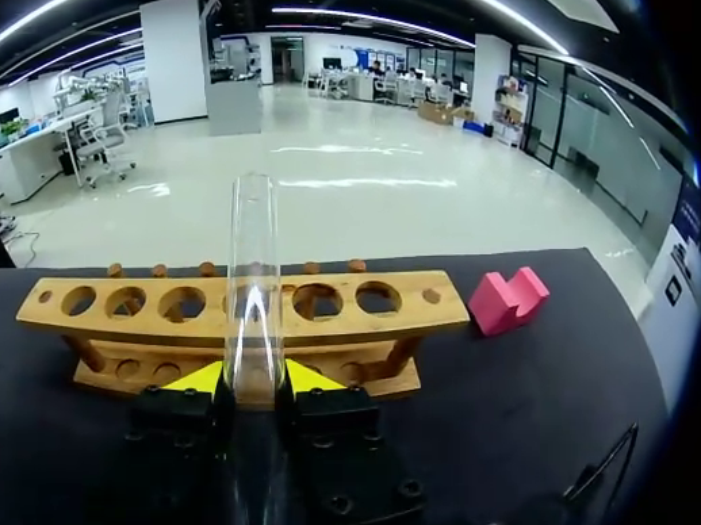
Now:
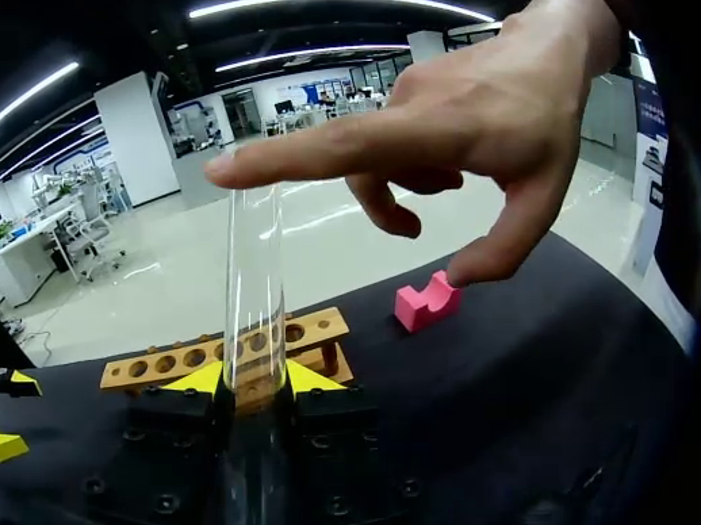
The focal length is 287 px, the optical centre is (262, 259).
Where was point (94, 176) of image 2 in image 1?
[121, 86]
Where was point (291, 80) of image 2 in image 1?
[345, 40]
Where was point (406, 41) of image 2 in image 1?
[473, 39]
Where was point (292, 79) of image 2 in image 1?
[347, 39]
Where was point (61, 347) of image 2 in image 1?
[47, 250]
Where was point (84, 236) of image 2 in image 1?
[98, 141]
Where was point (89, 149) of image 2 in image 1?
[124, 61]
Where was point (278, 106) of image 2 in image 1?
[326, 60]
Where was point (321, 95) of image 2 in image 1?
[372, 63]
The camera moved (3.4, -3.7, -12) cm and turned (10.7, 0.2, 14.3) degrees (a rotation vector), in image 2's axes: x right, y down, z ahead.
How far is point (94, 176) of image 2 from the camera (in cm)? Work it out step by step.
Match in image 1: (121, 86)
Lens distortion: too large to triangulate
Depth by eye: about 430.9 cm
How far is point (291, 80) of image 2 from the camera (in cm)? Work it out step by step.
Match in image 1: (345, 40)
Lens distortion: too large to triangulate
Depth by eye: about 548.2 cm
